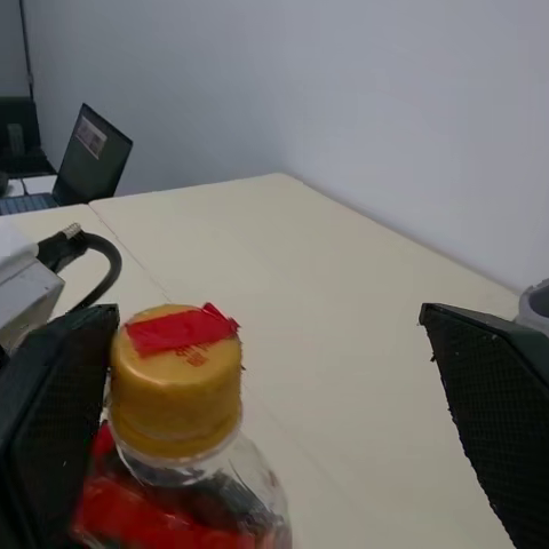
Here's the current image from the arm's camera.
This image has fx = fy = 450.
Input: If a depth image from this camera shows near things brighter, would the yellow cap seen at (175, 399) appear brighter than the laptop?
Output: Yes.
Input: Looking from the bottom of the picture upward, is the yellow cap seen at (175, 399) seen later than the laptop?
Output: No.
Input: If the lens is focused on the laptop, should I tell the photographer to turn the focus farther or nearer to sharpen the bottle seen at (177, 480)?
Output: Nearer.
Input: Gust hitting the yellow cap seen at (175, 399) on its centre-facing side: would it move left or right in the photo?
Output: Left.
